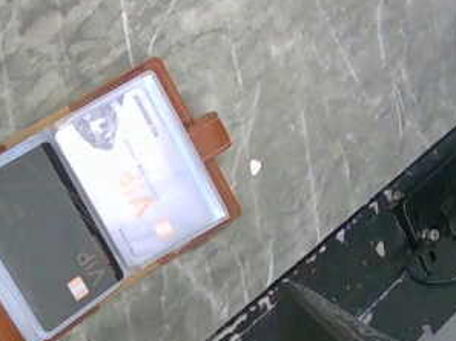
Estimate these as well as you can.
[request] Tell me the width of the black credit card at pixel [26, 205] in the real world. In centimetres, please.
[reply] It's about 5.1 cm across.
[request] Length of the black credit card at pixel [26, 205] (longest side) (centimetres)?
[reply] It's about 8.4 cm long.
[request] So how far away from us is the black credit card at pixel [26, 205] in this picture (centimetres)?
[reply] About 30.7 cm from the camera.
[request] Range to the wallet at pixel [111, 186] (centimetres)?
[reply] Approximately 32.9 cm.
